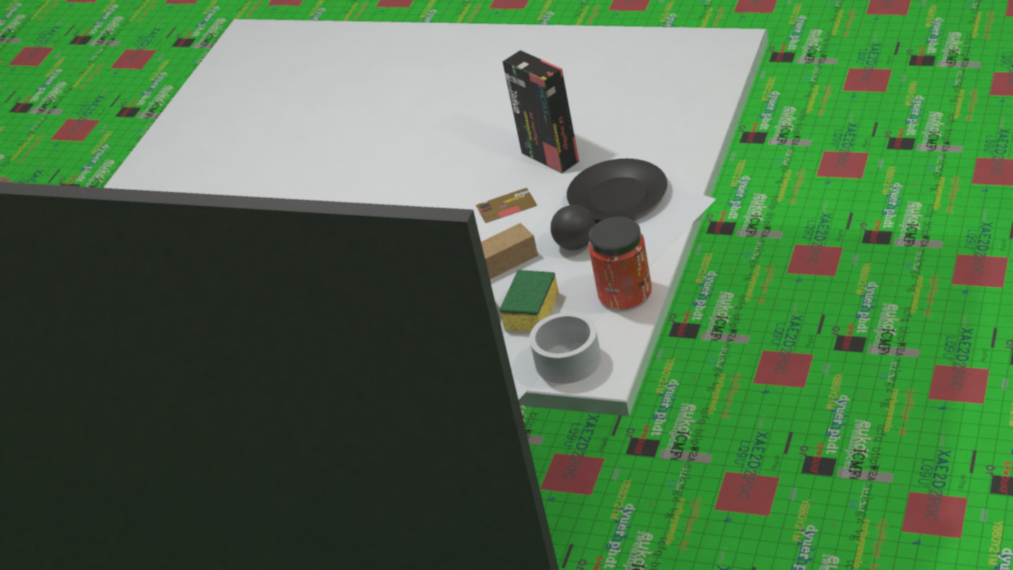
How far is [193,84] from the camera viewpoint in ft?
10.315

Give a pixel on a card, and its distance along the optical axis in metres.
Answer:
(506, 205), 2.695 metres

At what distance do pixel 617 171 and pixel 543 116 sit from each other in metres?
0.143

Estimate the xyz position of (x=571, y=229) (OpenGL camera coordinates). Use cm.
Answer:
(9.5, 8.0, -253.4)

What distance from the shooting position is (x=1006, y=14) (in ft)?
13.496

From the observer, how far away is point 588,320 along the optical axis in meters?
2.377

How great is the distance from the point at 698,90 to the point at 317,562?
3.588ft

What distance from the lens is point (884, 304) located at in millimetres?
3414

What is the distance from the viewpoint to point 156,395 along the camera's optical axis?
2049 millimetres

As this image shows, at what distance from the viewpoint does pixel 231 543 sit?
2.202m

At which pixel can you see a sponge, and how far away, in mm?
[529,299], 2448 mm

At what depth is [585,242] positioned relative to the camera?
8.370ft

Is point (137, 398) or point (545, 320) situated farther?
point (545, 320)

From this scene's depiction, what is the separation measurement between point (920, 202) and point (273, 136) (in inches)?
56.15

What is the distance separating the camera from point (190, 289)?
6.253ft

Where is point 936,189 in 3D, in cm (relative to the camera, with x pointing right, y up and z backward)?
(90.1, 20.1, -365.9)

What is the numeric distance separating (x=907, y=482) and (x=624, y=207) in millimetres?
813

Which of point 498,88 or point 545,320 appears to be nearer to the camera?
point 545,320

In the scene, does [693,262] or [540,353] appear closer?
[540,353]
